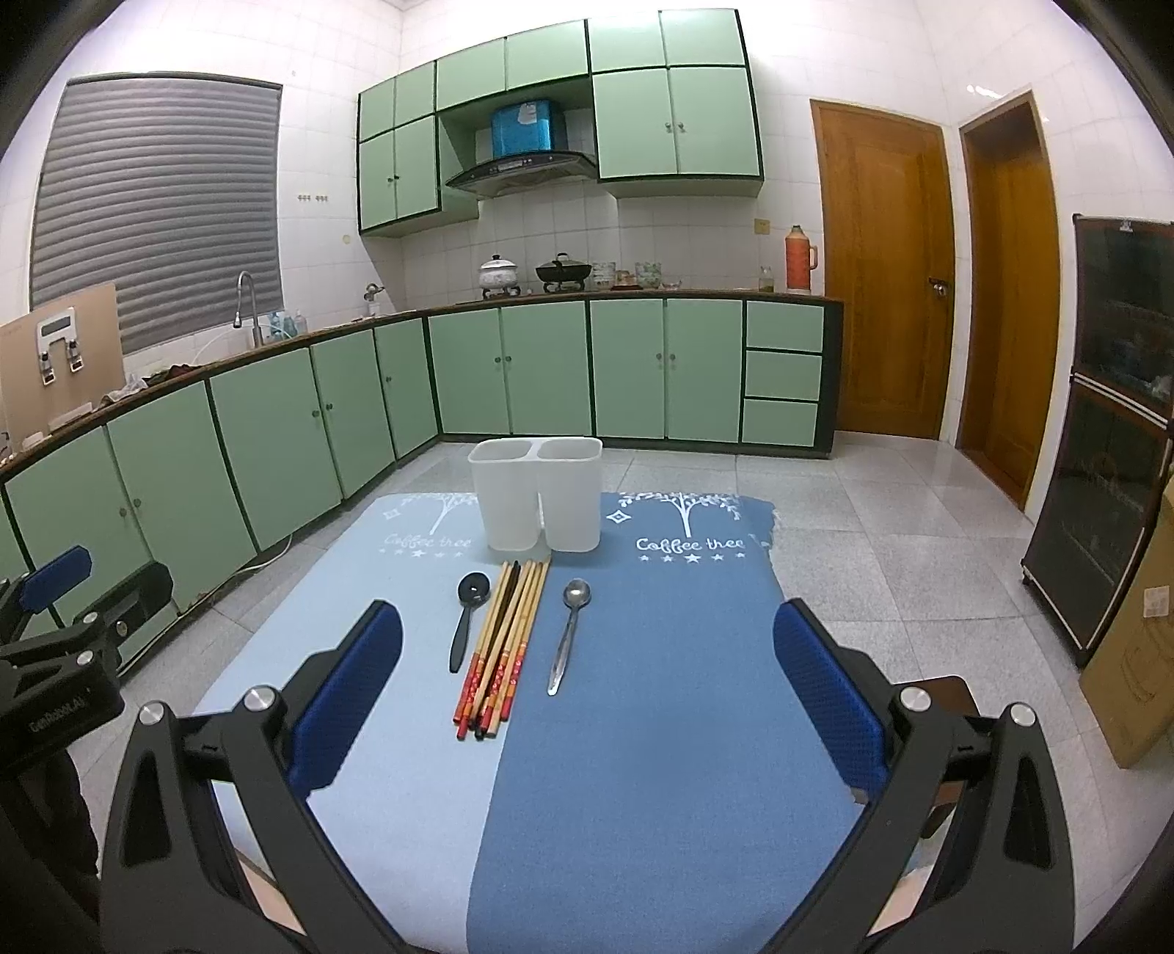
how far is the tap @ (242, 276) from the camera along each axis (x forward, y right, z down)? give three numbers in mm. (1350, -1478, -872)
